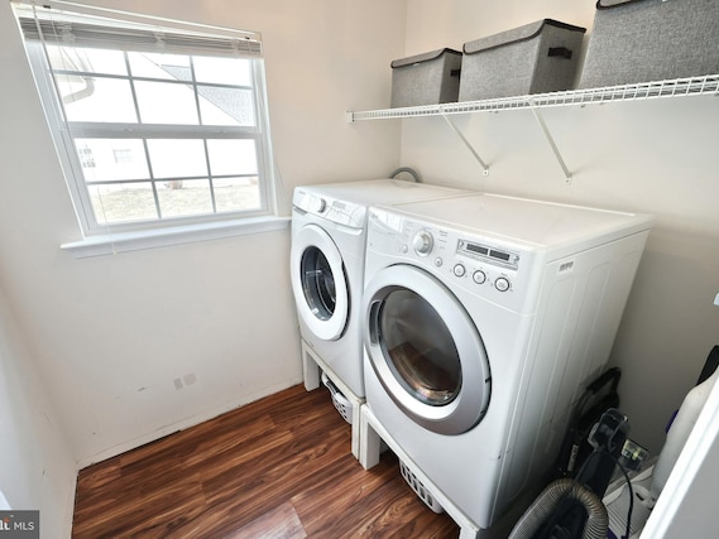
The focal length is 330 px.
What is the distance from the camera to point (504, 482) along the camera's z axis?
99cm

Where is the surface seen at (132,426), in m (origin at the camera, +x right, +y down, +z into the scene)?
(-1.10, 0.76, 1.61)

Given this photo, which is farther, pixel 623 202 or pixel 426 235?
pixel 623 202

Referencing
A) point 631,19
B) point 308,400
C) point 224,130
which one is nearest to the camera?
point 631,19

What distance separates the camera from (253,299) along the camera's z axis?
1.76 m

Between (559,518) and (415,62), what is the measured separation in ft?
5.83

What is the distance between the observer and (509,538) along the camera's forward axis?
868mm

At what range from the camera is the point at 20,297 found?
4.04 feet

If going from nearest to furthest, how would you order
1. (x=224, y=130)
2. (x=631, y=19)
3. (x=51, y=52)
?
(x=631, y=19), (x=51, y=52), (x=224, y=130)

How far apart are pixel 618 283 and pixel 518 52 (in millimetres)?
812

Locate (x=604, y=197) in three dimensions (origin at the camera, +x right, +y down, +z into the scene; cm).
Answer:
(89, -26, 123)

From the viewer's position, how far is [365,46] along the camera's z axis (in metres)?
1.74

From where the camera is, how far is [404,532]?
1300 mm

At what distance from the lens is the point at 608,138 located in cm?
119

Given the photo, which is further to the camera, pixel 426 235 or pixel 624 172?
pixel 624 172

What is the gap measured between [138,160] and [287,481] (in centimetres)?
152

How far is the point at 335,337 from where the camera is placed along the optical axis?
1443mm

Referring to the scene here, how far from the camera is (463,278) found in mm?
840

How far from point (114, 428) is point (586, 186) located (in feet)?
7.53

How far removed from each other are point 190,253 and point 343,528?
1.32m

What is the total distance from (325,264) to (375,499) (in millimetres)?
1034

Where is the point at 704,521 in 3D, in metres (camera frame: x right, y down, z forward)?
(0.45, 0.33, 0.44)

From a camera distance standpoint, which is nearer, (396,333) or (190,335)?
(396,333)
